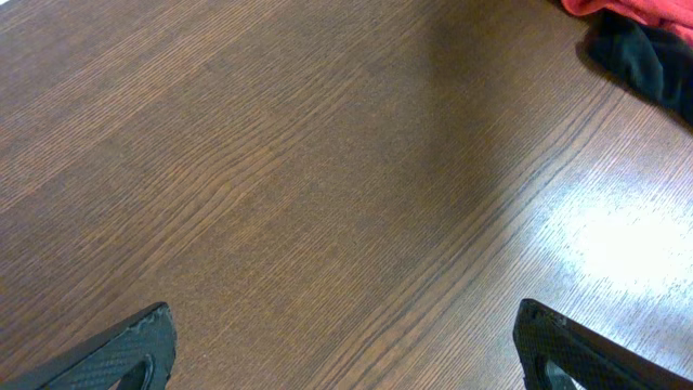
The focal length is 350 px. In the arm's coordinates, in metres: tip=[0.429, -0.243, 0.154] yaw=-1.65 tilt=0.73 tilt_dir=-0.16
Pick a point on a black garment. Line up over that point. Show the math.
Black garment: at (641, 52)
Where the gripper would land: (329, 304)
Gap right in the image: about 0.269 m
Gap up in the image: about 0.213 m
Image right, in the arm's axes = (cos(yaw), sin(yaw)) = (cos(-1.65), sin(-1.65)) = (-0.079, -0.997)
Image up, in the arm's axes = (-sin(yaw), cos(yaw)) = (0.997, -0.079)
Move = gap right * image right + gap up * image up = 0.269 * (-0.079, -0.997) + 0.213 * (0.997, -0.079) = (0.191, -0.285) m
Goal = tip + move = (0.429, -0.243) + (0.191, -0.285) = (0.620, -0.528) m
Distance to move = sqrt(0.191^2 + (-0.285)^2) = 0.343 m
Lined up before the move (within 0.02 m)? 0.343 >= 0.02, so no
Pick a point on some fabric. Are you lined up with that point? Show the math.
Fabric: at (661, 17)
Where the gripper would land: (329, 304)
Gap right in the image: about 0.288 m
Gap up in the image: about 0.245 m
Image right, in the arm's axes = (cos(yaw), sin(yaw)) = (cos(-1.65), sin(-1.65)) = (-0.079, -0.997)
Image up, in the arm's axes = (-sin(yaw), cos(yaw)) = (0.997, -0.079)
Move = gap right * image right + gap up * image up = 0.288 * (-0.079, -0.997) + 0.245 * (0.997, -0.079) = (0.222, -0.306) m
Goal = tip + move = (0.429, -0.243) + (0.222, -0.306) = (0.651, -0.549) m
Distance to move = sqrt(0.222^2 + (-0.306)^2) = 0.378 m
Lined up (within 0.02 m)? 0.378 >= 0.02, so no
